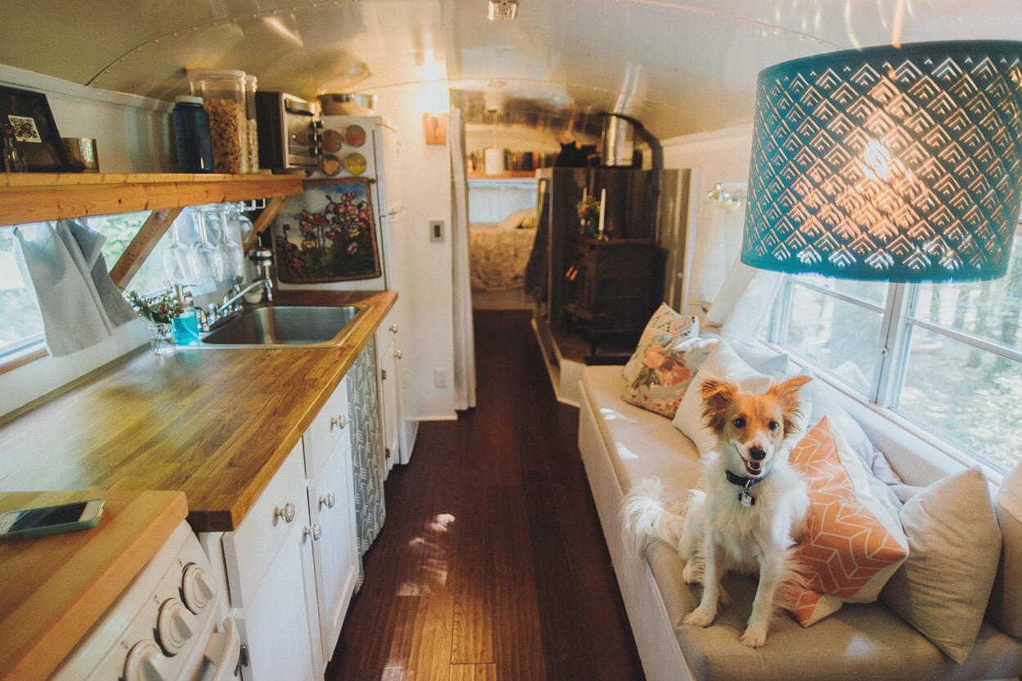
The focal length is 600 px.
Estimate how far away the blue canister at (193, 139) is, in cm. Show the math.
Opposite edges: (188, 95), (196, 172)
Physical size ≈ 24.2 cm
Size in the image = √((196 - 188)² + (172 - 95)²) = 77 px
Depth = focal length · physical size / size in the image = 600 · 24.2 / 77 = 188.6 cm
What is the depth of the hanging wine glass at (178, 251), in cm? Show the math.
Opposite edges: (185, 208), (188, 284)
Physical size ≈ 28.5 cm
Size in the image = √((188 - 185)² + (284 - 208)²) = 76 px
Depth = focal length · physical size / size in the image = 600 · 28.5 / 76 = 225.0 cm
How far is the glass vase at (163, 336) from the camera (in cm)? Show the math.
Opposite edges: (161, 322), (161, 355)
Physical size ≈ 11.0 cm
Size in the image = 355 - 322 = 33 px
Depth = focal length · physical size / size in the image = 600 · 11.0 / 33 = 200.0 cm
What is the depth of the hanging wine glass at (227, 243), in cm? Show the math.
Opposite edges: (221, 204), (232, 280)
Physical size ≈ 30.5 cm
Size in the image = √((232 - 221)² + (280 - 204)²) = 77 px
Depth = focal length · physical size / size in the image = 600 · 30.5 / 77 = 237.7 cm
